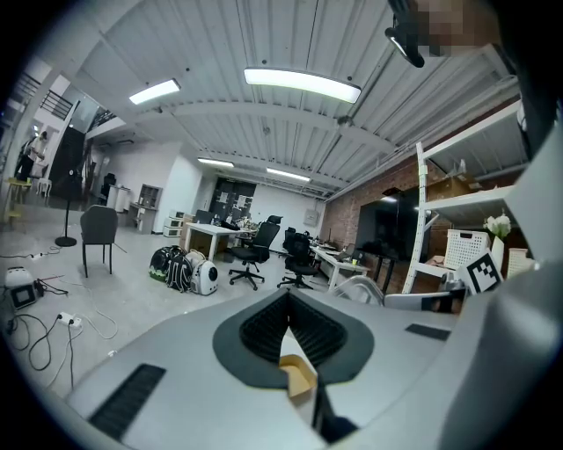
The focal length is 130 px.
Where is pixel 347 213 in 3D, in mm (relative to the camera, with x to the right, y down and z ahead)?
(1648, -305, 3300)

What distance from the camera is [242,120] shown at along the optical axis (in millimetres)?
2162

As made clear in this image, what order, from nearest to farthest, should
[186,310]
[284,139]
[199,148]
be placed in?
[186,310] < [284,139] < [199,148]

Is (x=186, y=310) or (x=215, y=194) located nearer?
(x=186, y=310)

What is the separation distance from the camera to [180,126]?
2120 millimetres

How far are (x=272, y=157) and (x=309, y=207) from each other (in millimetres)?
2207

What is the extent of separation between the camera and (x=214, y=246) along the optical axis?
1.886m

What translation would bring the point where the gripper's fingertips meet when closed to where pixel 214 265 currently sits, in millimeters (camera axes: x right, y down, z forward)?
(-907, 477, 1441)

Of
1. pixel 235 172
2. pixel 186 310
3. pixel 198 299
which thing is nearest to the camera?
pixel 186 310

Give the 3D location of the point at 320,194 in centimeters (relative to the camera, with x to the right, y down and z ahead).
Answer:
(132.6, -109.9, 469.5)

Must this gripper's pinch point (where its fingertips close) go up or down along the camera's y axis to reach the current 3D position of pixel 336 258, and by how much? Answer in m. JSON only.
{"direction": "down", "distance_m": 0.522}

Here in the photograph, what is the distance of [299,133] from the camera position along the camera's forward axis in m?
2.295

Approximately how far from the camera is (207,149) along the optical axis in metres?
3.524

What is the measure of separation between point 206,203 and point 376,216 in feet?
17.578

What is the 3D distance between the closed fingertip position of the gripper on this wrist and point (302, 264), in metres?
2.666

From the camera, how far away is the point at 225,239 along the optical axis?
3.332 metres

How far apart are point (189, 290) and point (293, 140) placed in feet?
10.465

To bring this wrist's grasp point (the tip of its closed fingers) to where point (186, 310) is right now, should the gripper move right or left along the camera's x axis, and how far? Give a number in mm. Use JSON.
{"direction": "left", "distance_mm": 978}

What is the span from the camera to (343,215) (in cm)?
345.2

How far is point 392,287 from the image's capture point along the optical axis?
1345mm

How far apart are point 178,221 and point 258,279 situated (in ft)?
9.912

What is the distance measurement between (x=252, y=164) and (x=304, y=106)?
8.125 feet

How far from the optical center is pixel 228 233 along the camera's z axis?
2.319 metres

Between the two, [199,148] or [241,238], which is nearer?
[241,238]

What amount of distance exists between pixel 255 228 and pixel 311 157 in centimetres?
275.4

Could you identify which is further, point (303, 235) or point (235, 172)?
point (235, 172)

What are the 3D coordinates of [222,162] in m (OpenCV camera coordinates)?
(-1.731, -1.748, 3.310)
